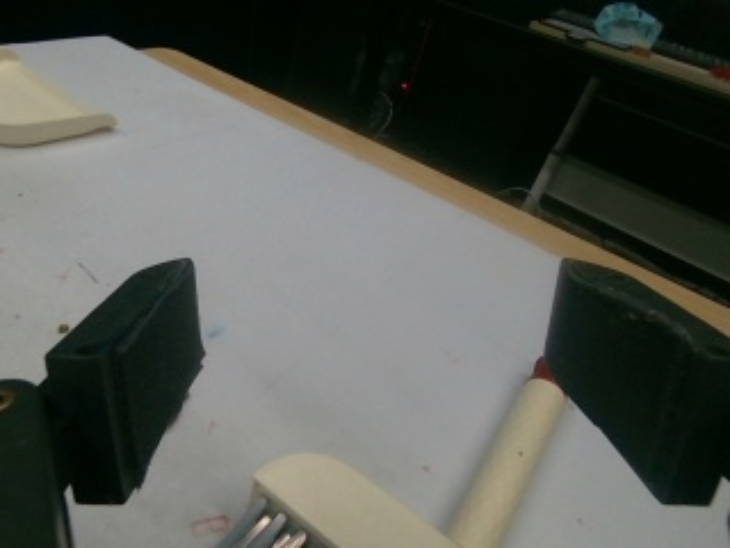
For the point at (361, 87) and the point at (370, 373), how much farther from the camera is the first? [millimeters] 1492 mm farther.
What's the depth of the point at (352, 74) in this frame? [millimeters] Looks like 1654 mm.
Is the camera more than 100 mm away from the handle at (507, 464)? Yes
